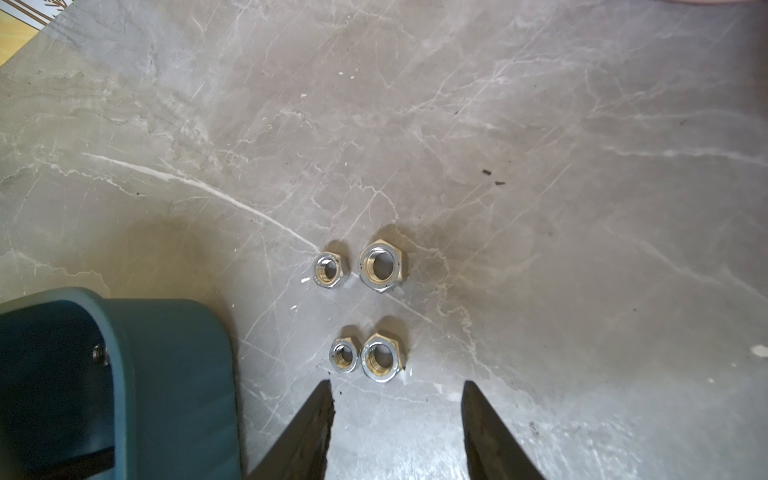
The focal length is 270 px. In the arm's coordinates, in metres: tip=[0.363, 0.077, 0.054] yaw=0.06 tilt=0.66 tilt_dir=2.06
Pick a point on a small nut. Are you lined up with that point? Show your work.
Small nut: at (329, 274)
Going straight down, the gripper lands at: (419, 356)
Gap right in the picture ≈ -0.055 m
Gap up in the picture ≈ 0.040 m
Picture right, in the arm's axes = (cos(yaw), sin(yaw)) = (cos(0.06), sin(0.06)) = (0.998, 0.060)
Picture up, in the arm's axes = (-sin(yaw), cos(yaw)) = (-0.060, 0.998)
Move = gap right * picture right + gap up * picture up = -0.055 * (0.998, 0.060) + 0.040 * (-0.060, 0.998) = (-0.057, 0.037) m
New position = tip + move = (0.363, 0.077) + (-0.057, 0.037) = (0.306, 0.114) m
Distance to move = sqrt((-0.057)^2 + 0.037^2) = 0.068 m
Lined up (within 0.02 m)? 0.068 >= 0.02, so no
